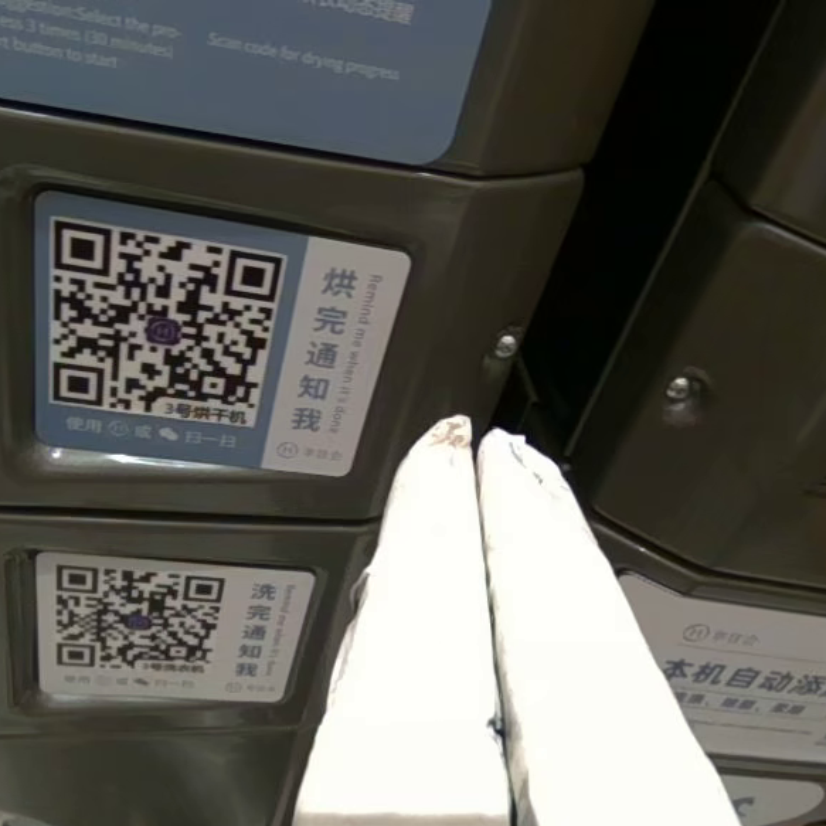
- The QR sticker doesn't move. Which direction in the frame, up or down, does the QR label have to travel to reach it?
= up
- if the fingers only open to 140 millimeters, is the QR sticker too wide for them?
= no
